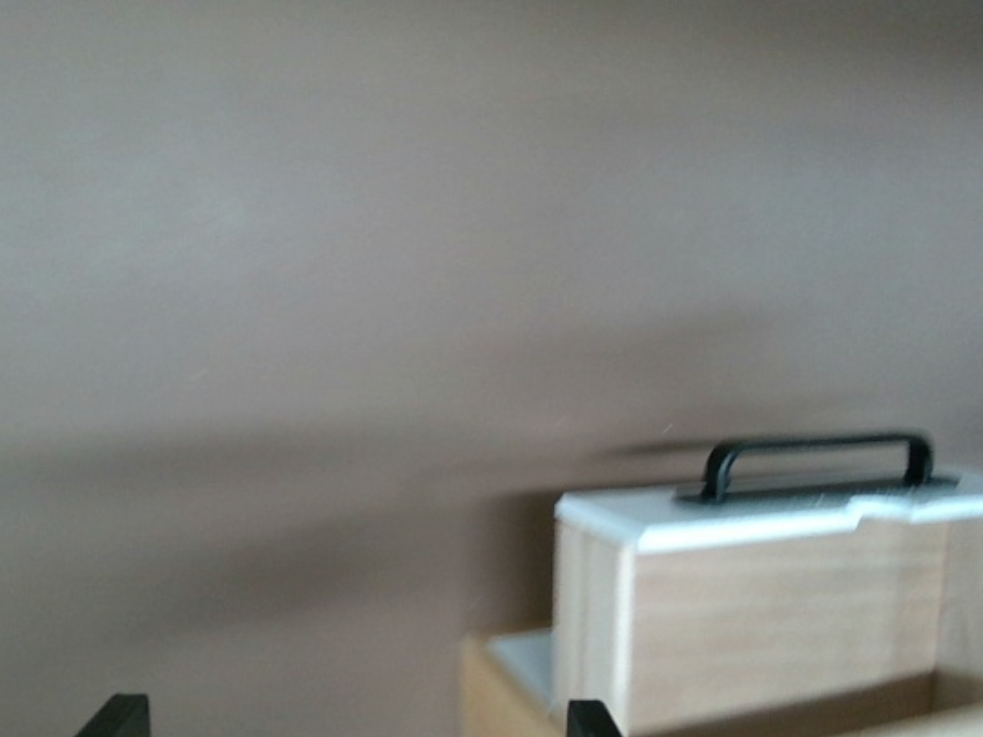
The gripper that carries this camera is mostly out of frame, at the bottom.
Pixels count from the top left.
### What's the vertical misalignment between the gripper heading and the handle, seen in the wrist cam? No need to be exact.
34 mm up

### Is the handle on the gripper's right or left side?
Right

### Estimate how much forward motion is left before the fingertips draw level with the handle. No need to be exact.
283 mm

